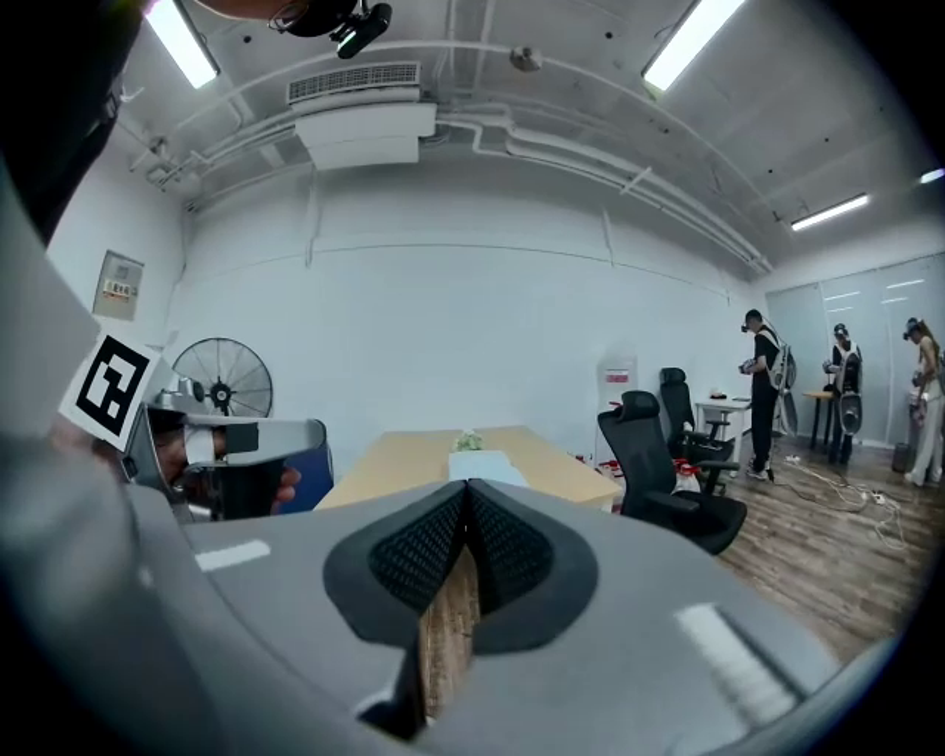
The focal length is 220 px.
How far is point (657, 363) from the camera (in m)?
1.723
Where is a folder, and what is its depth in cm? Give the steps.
Position in the image: (485, 467)
Opposite edges: (448, 463), (519, 469)
Span in the image = sqrt((519 - 448)**2 + (469 - 463)**2) = 71 px
Actual span ~ 26.4 cm
Distance = focal length * actual span / span in the image = 220 * 26.4 / 71 = 81.8 cm
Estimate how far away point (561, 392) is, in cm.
161.0
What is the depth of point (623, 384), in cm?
142.2
